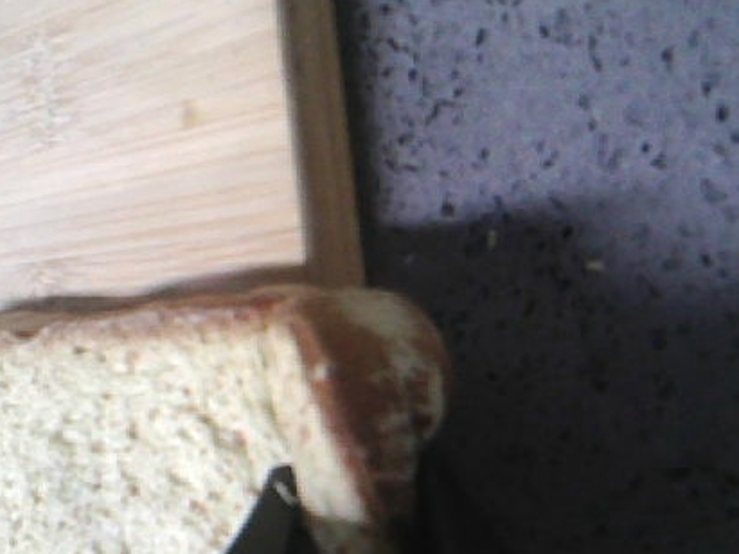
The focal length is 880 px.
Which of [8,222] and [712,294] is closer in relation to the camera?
[712,294]

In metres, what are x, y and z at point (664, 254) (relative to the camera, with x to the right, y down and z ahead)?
(0.043, -0.003, 0.130)

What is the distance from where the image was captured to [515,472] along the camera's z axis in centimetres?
14.6

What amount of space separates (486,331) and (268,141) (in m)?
0.048

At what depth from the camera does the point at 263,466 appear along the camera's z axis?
121 millimetres

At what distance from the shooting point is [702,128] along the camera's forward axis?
126 mm

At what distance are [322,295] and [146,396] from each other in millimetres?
39

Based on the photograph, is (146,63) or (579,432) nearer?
(579,432)

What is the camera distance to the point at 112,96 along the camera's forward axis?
6.61 inches

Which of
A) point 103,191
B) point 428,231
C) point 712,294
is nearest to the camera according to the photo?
point 712,294

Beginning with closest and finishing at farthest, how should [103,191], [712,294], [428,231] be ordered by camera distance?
[712,294]
[428,231]
[103,191]

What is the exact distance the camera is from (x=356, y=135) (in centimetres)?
15.7

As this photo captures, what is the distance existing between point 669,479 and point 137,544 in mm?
82

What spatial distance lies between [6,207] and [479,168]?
106mm

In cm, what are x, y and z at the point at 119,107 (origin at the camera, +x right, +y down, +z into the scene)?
(-4.7, -3.2, 16.7)

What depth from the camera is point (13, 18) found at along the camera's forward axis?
0.182 meters

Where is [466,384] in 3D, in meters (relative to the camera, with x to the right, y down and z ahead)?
(0.016, 0.018, 0.149)

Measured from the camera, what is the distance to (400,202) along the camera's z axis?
154 millimetres

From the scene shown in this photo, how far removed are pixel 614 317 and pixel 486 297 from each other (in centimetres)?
2.1

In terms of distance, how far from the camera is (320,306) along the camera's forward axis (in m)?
0.107

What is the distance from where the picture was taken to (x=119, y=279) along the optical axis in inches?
6.75

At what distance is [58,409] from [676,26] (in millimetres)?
113
